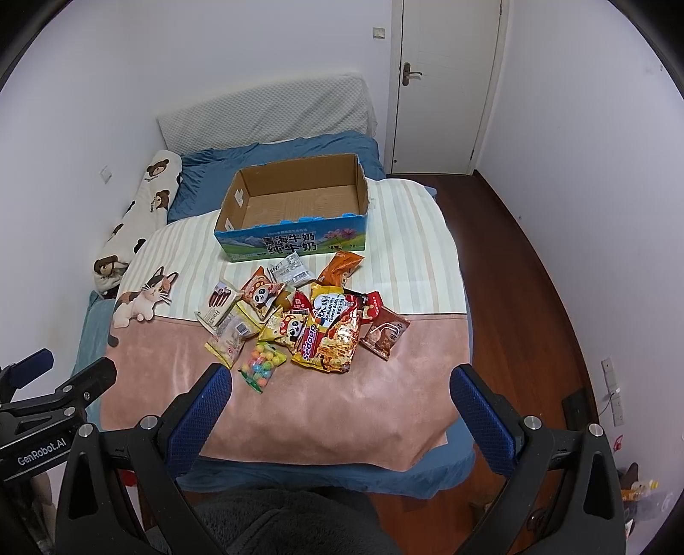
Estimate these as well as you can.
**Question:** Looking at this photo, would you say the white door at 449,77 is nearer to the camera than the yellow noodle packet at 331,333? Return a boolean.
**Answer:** false

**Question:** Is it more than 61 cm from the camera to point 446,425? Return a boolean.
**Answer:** false

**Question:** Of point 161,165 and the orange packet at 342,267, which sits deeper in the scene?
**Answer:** point 161,165

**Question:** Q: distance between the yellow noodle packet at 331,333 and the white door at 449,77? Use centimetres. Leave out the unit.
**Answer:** 200.4

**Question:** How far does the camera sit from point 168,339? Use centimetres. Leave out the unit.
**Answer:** 49.8

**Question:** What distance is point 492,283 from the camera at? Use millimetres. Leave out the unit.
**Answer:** 1466

